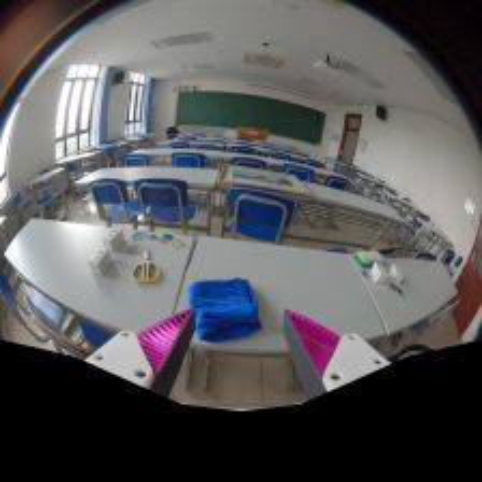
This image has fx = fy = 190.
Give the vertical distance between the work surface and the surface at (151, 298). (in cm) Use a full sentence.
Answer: The surface at (151, 298) is 0.0 cm above the work surface.
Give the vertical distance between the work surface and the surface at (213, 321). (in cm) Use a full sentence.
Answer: Measured up from the work surface, the surface at (213, 321) is at 3.6 cm.
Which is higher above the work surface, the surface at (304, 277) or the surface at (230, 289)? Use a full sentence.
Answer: Of the surface at (304, 277) and the surface at (230, 289), the surface at (230, 289) is higher.
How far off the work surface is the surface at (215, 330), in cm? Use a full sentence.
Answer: Relative to the work surface, the height of the surface at (215, 330) is 2.2 cm.
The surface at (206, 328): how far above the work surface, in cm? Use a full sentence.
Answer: Measured up from the work surface, the surface at (206, 328) is at 2.7 cm.
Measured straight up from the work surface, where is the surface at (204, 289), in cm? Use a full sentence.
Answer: The surface at (204, 289) is 3.0 cm above the work surface.
